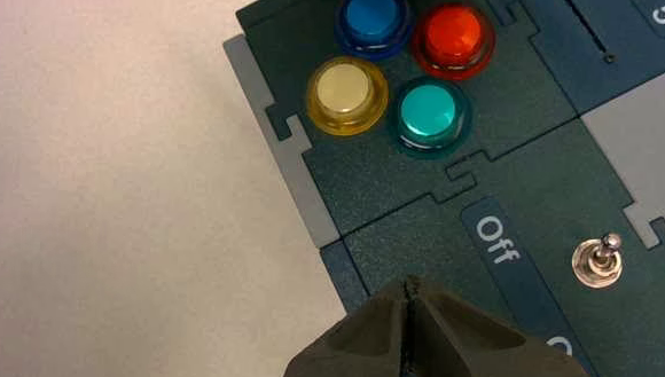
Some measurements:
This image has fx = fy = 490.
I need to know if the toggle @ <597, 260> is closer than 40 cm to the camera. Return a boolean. True
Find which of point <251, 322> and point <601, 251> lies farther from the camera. Point <251, 322>
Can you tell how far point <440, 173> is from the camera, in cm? 18 cm
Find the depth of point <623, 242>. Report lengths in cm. 16 cm
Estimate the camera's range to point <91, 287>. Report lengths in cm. 29 cm
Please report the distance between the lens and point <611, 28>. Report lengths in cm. 18 cm
